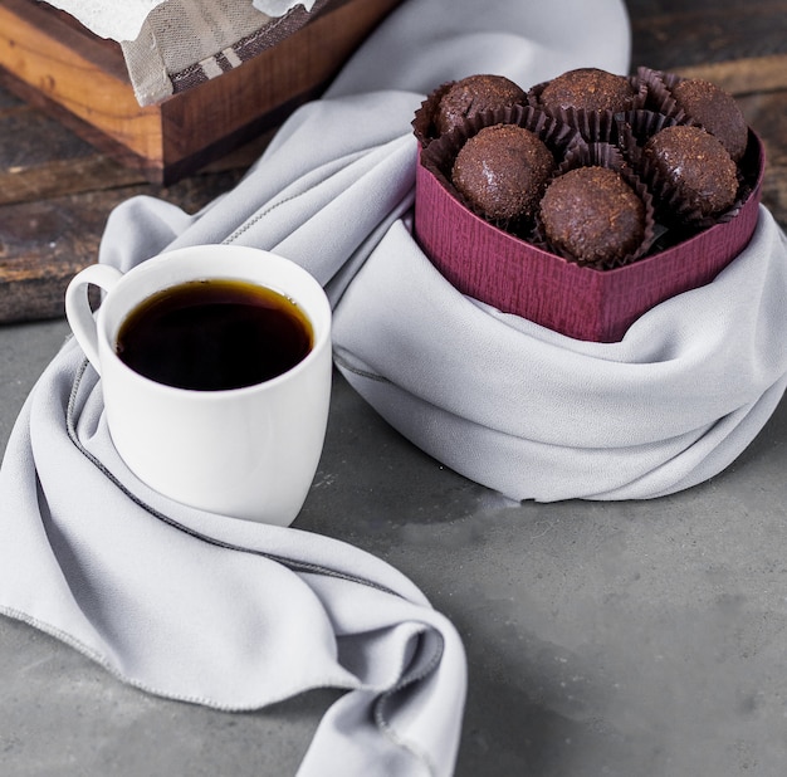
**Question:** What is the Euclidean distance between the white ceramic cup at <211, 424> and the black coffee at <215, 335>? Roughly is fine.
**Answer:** 4cm

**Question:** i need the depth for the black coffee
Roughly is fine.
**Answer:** 68cm

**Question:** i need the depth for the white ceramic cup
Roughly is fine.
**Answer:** 65cm

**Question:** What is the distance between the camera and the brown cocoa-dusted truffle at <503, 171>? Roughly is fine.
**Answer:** 71cm

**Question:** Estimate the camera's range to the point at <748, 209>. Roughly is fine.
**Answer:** 73cm

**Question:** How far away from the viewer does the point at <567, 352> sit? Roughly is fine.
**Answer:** 71cm

